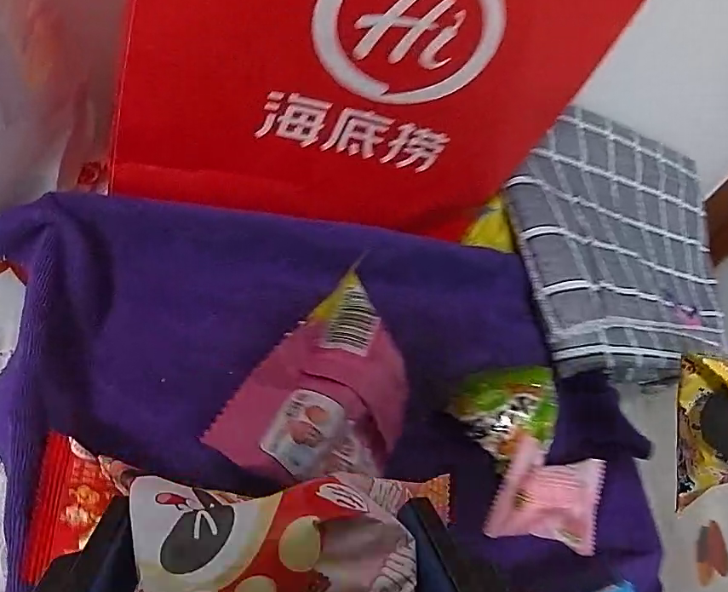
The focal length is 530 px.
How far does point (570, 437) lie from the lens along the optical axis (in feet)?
0.998

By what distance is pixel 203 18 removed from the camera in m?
0.179

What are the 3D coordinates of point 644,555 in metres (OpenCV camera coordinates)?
(0.173, 0.141, 0.250)

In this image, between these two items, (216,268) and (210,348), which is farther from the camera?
(216,268)

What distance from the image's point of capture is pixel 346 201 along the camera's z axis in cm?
28.7

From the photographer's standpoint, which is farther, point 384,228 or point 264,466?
point 384,228

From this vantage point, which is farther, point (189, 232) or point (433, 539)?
point (189, 232)

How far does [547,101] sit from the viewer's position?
10.18 inches

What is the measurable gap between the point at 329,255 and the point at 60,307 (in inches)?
5.64

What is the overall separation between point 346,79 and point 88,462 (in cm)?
19.0

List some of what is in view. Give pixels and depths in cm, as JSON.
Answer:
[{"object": "pink packet", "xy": [323, 396], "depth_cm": 17.0}, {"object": "red paper bag", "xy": [365, 4], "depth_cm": 19.1}, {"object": "purple cloth", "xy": [161, 328], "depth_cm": 23.3}]

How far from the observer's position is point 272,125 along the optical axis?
23.5cm

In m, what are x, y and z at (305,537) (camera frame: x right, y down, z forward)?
(-0.010, 0.047, 0.094)

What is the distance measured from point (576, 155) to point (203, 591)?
0.427m

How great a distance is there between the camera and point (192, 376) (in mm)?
226

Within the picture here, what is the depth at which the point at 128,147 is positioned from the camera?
0.222 m

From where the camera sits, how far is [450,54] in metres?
0.221
